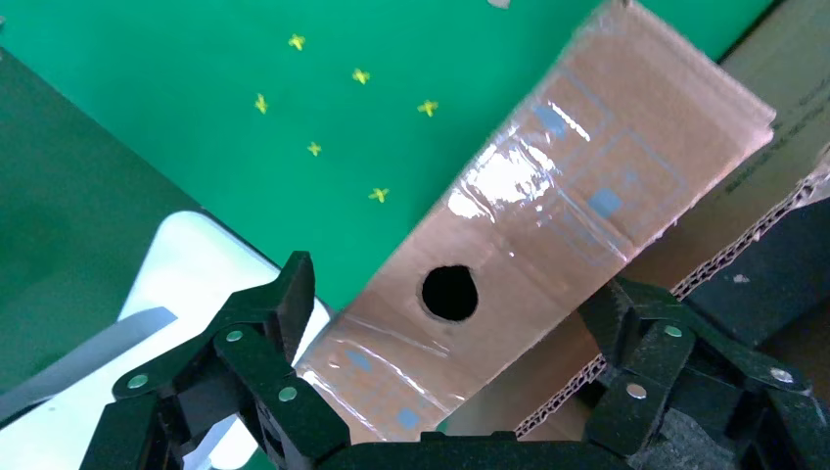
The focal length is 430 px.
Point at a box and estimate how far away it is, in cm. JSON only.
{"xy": [638, 124], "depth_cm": 10.1}
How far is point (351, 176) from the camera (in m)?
0.365
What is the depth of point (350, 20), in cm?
32.3
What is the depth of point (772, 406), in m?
0.082
